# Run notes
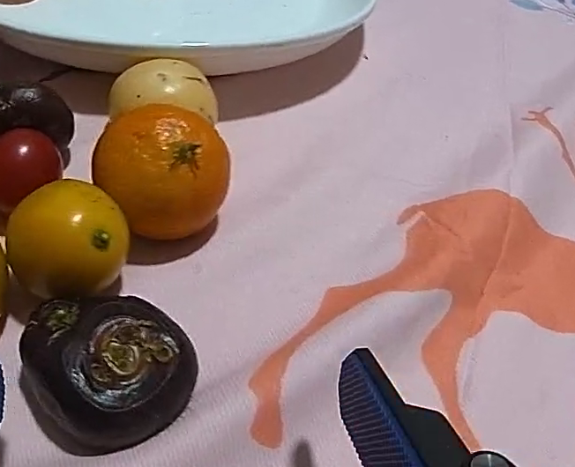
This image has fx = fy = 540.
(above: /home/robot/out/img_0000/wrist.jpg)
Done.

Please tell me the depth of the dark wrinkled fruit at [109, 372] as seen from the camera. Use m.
0.125 m.
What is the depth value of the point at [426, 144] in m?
0.246 m.
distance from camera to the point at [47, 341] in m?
0.126 m.
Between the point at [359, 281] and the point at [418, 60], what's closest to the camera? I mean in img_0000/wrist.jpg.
The point at [359, 281].
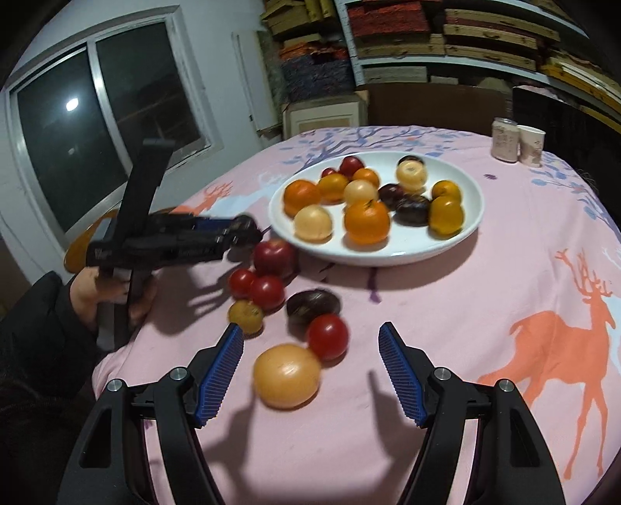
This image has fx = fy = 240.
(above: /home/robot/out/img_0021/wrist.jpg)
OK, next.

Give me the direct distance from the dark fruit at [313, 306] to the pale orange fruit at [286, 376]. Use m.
0.051 m.
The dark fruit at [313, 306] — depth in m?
0.159 m.
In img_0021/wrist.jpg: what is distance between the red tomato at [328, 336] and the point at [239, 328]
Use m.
0.059 m.
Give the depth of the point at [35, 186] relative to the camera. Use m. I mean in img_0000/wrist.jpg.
0.163 m.
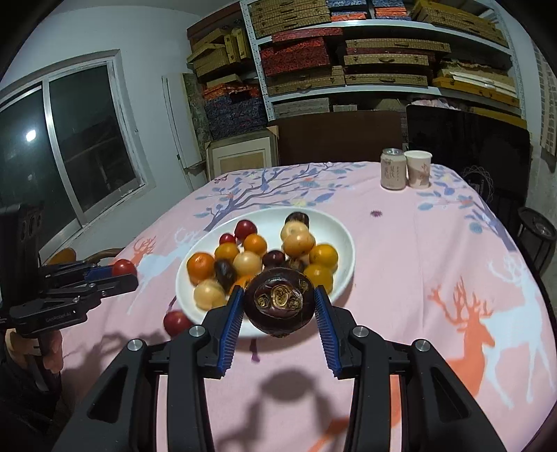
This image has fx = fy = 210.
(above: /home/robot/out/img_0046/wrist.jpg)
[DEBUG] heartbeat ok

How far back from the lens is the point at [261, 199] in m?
0.537 m.
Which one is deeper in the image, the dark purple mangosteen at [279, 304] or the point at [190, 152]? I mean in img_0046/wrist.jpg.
The point at [190, 152].
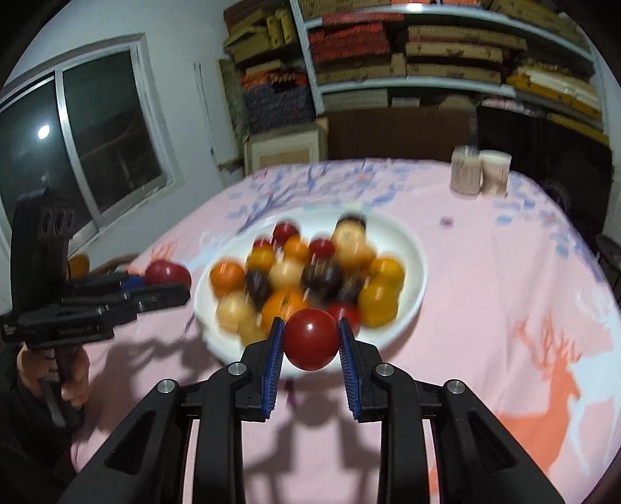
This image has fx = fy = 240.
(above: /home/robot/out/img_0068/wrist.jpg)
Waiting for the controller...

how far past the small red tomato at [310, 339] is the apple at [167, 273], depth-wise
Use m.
0.053 m.
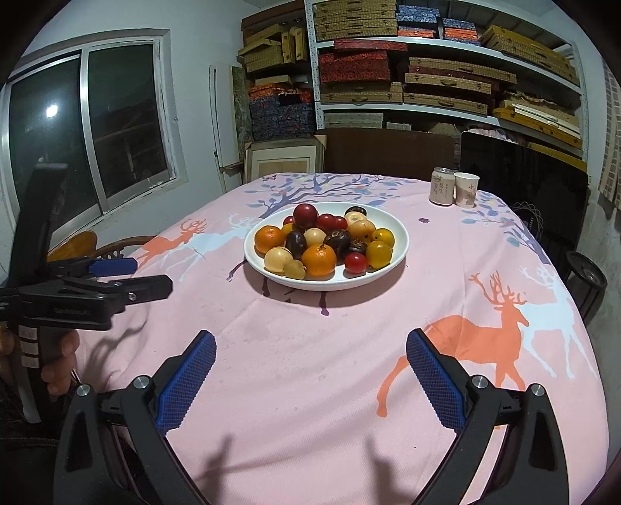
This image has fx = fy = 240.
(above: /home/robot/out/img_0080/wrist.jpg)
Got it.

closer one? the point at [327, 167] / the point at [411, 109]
The point at [411, 109].
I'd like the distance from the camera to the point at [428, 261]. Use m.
0.340 m.
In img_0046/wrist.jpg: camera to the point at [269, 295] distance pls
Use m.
0.112 m.
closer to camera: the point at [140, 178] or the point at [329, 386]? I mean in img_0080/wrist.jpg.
The point at [329, 386].
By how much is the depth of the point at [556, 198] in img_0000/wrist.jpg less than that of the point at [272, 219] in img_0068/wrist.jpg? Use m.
0.113 m.
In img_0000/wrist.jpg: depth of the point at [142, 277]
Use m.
0.168 m.
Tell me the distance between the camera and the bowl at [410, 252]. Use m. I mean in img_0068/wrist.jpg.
0.245 m.
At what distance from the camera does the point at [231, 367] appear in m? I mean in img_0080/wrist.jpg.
0.217 m.
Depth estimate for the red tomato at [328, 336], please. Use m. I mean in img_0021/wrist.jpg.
0.146 m.
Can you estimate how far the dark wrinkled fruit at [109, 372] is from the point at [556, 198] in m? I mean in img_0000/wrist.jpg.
0.215 m.
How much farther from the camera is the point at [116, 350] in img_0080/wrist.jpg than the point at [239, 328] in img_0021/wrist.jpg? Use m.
0.098 m.
